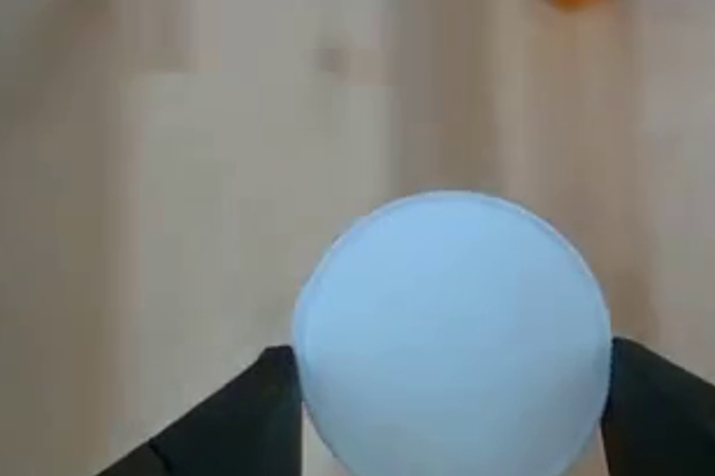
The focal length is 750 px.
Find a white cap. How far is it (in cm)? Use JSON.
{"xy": [449, 323], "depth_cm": 10.2}
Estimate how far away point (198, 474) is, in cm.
6.7
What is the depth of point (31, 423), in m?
0.248
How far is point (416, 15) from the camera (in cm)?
25.8
